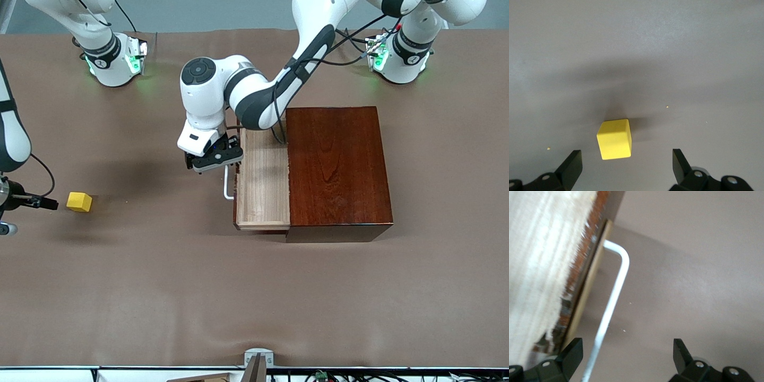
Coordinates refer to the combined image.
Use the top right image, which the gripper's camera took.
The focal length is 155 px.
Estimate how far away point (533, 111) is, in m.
0.29
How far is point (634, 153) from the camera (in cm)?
31.0
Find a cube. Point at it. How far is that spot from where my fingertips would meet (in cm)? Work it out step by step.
Where the fingertips would meet: at (627, 152), depth: about 16.4 cm
Cube: at (614, 139), depth: about 24.6 cm
Forward = object depth - fingertip depth = 24.6 - 16.4 = 8.2 cm
Right of the fingertips: about -2.5 cm
Down from the fingertips: about 0.9 cm
Distance = sqrt(forward^2 + right^2 + down^2) = sqrt(8.2^2 + (-2.5)^2 + 0.9^2) = 8.6 cm
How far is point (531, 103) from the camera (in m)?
0.28
